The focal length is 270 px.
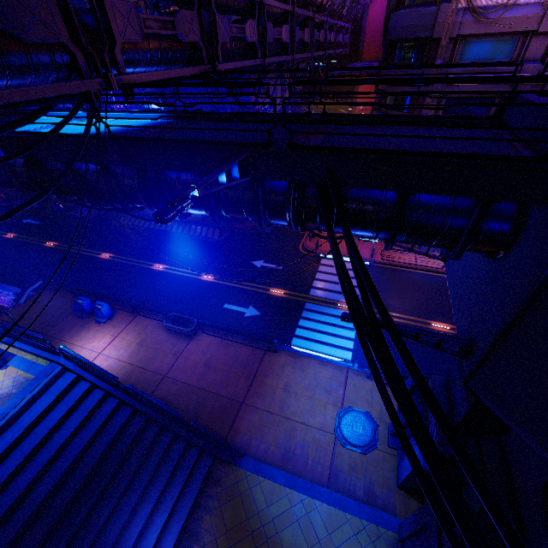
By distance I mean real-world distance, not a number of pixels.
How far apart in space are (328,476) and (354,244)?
11.6m

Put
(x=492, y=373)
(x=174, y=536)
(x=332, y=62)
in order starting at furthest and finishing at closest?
1. (x=332, y=62)
2. (x=174, y=536)
3. (x=492, y=373)

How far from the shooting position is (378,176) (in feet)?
18.8

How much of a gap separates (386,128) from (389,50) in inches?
760

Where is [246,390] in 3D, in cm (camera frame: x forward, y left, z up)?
(1516, 154, -647)

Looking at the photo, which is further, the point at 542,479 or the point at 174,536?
the point at 174,536

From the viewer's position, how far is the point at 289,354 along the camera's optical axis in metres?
16.9

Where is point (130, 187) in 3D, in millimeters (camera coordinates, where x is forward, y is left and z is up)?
(8695, 4551, 2758)

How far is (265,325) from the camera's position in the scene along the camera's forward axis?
745 inches

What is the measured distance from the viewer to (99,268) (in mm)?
24906

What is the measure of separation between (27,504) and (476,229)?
15940 mm

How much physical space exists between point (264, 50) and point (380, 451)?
65.4ft

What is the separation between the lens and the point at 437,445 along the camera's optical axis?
9.73m

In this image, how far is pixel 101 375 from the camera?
12.0 m

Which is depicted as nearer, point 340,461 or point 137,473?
point 137,473

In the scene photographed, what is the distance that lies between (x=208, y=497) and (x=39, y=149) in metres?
14.3

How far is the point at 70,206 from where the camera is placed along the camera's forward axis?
1385 inches

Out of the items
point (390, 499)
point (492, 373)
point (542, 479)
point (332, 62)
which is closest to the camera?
point (492, 373)

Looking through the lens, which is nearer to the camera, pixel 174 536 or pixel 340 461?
pixel 174 536

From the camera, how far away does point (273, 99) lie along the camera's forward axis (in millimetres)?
5719

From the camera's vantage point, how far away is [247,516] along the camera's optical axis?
1098 centimetres

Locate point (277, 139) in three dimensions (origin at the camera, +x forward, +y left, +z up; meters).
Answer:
(7.52, -0.11, 3.70)

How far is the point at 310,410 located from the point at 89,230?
98.8ft
